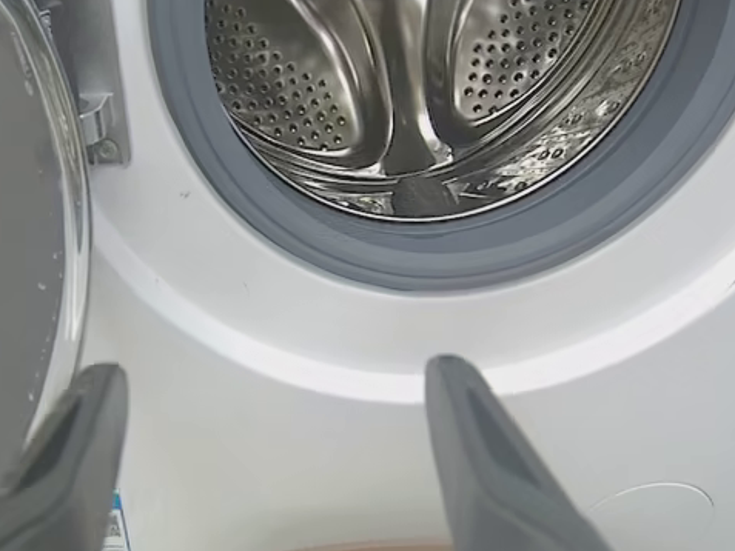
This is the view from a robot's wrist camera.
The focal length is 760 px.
the point at x=684, y=106-the point at x=406, y=460 closer to camera: point at x=684, y=106
the white washing machine at pixel x=715, y=305-the point at x=165, y=145 closer to camera: point at x=165, y=145
the point at x=290, y=354-the point at x=187, y=160 closer to camera: point at x=187, y=160
3D dist the point at x=290, y=354 to the white washing machine at pixel x=715, y=305 (millimetres): 282
depth of the point at x=250, y=434 (millimetres): 530
